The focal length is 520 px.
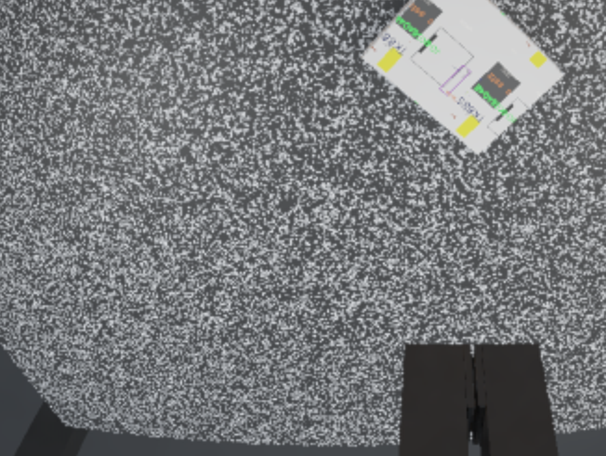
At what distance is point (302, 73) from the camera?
33.3 centimetres

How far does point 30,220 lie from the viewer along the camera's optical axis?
0.47 metres

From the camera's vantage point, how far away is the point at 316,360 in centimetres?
48.9

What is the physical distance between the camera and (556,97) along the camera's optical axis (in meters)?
0.30

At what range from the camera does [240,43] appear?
1.084ft

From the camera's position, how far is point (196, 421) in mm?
604

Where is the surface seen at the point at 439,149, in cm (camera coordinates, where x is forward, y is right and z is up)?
(34.1, 9.2, 5.4)

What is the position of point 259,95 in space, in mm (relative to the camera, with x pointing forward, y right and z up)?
(349, -32, 90)

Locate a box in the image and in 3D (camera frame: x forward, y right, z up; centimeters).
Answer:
[461,58], at (28.2, 9.0, 10.0)

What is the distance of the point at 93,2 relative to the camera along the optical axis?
0.33 meters

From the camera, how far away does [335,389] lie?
1.674ft
